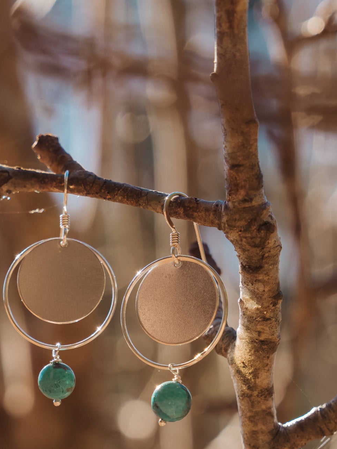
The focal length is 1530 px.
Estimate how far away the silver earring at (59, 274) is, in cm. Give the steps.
Opposite edges: (66, 171), (55, 405)
True size ≈ 5.2 cm
Apparent size = √((66 - 55)² + (405 - 171)²) = 234 px
Distance = focal length · true size / apparent size = 1530 · 5.2 / 234 = 34.0 cm
